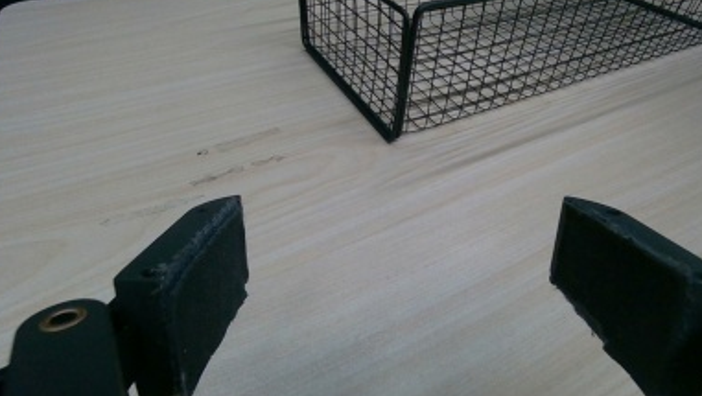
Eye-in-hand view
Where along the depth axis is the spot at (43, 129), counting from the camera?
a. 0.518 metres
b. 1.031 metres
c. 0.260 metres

c

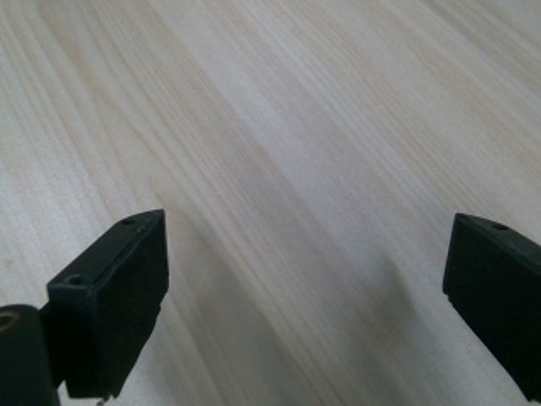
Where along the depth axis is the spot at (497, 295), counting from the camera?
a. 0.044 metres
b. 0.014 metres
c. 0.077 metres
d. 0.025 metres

c

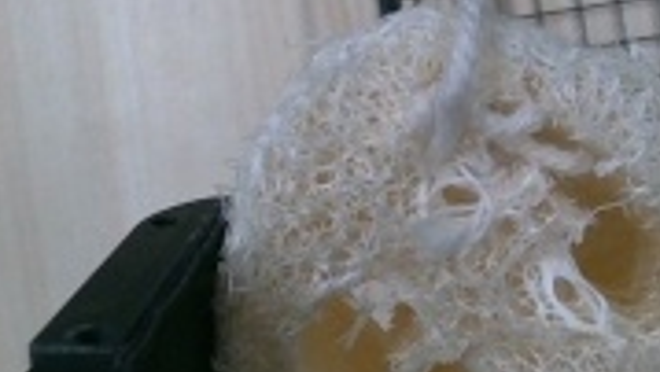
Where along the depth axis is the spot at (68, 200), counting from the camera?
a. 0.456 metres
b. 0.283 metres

b

